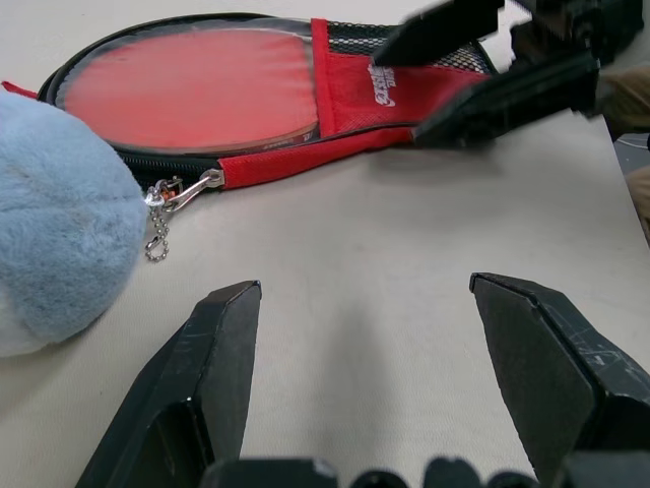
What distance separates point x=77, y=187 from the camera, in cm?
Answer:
The depth is 11 centimetres.
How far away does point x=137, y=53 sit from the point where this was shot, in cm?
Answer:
Point x=137, y=53 sits about 24 centimetres away.
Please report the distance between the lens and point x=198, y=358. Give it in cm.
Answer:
7 centimetres or so.
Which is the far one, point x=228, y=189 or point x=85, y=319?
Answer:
Point x=228, y=189, by depth.
